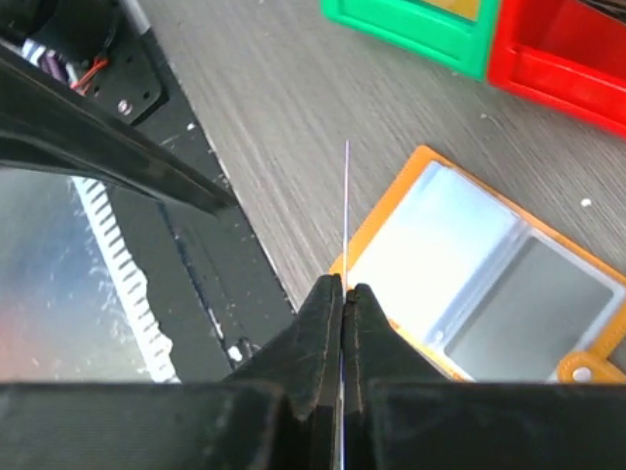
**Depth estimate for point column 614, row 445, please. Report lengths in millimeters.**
31

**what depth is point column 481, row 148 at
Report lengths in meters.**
0.329

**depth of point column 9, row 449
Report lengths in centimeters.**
3.4

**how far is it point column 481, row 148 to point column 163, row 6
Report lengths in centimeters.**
29.8

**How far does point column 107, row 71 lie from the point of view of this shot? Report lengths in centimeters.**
47.3

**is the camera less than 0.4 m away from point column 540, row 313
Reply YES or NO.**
YES

